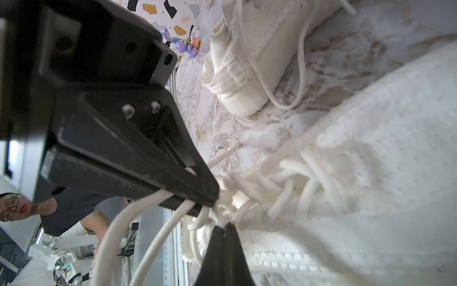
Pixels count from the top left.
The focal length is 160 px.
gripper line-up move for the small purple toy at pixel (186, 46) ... 0.11 m to the left and 0.11 m up
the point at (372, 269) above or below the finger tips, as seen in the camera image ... below
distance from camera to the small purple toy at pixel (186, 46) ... 0.41 m
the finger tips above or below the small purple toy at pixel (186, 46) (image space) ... below
